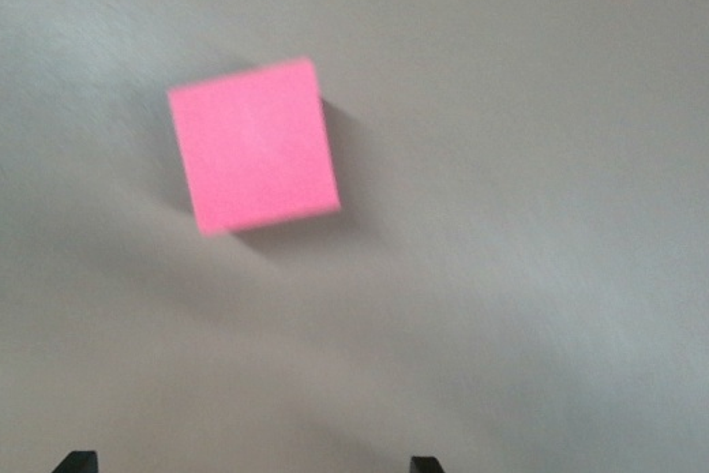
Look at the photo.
- In the real world, how wide is the pink block at x=251, y=127? Reply in plain English.
- My estimate is 58 mm.
- How much distance separates the camera from the pink block at x=251, y=127? Reply in plain English.
- The camera is 211 mm from the pink block at x=251, y=127.
